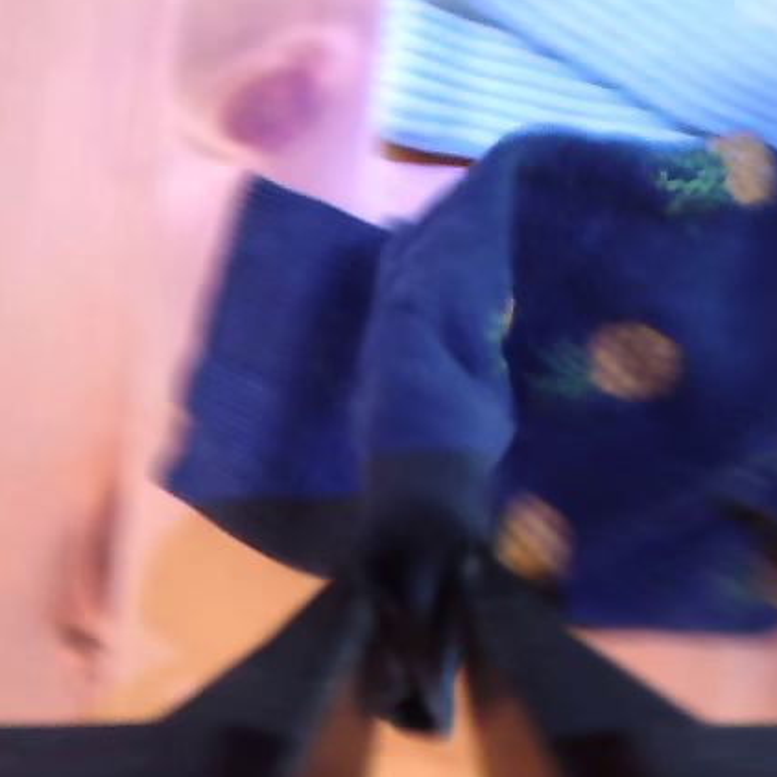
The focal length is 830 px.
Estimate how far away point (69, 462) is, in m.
0.240
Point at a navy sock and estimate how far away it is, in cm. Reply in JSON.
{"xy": [639, 375], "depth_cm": 16.7}
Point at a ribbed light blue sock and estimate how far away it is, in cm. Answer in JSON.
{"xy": [678, 23], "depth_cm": 18.1}
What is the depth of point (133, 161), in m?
0.230
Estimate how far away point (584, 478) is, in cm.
17.0
